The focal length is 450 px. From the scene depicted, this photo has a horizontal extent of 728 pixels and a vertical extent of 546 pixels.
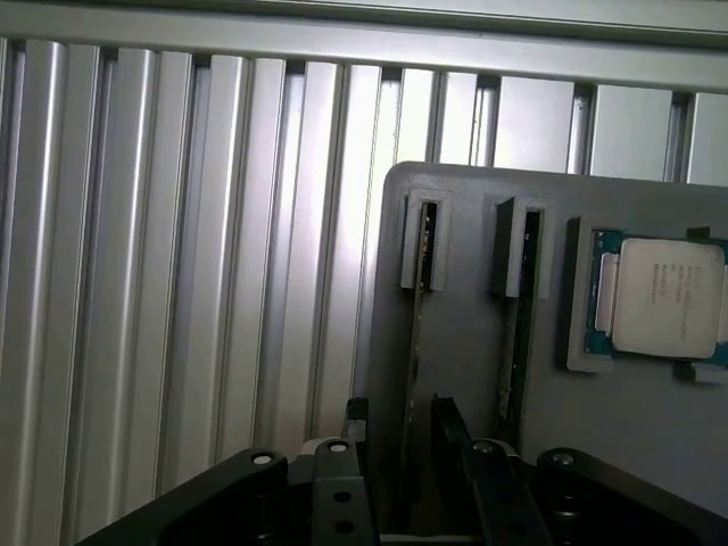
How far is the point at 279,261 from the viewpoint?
0.188 metres

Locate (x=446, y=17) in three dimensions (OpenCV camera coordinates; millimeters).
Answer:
(34, -107, 182)

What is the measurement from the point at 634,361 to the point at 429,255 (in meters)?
0.095

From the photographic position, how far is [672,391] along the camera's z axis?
17.4 cm

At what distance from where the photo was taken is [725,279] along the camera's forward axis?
0.528 feet

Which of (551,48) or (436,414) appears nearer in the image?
(436,414)

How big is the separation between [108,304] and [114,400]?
0.041 metres

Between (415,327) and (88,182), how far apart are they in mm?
151

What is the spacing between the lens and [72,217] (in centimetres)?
18.9

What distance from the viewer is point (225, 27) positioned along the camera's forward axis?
0.612ft

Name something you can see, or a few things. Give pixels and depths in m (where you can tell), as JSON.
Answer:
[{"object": "grey holder", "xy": [455, 216]}, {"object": "slatted desk", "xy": [170, 283], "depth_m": 0.189}, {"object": "ram", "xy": [414, 329], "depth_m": 0.156}]

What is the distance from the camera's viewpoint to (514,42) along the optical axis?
183 millimetres

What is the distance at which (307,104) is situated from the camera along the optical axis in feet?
0.610

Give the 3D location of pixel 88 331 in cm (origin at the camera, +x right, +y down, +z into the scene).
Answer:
(-11.8, 2.3, 19.0)

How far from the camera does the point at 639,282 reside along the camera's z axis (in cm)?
16.1

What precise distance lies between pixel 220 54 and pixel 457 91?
10.1 cm

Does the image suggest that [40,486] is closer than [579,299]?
No
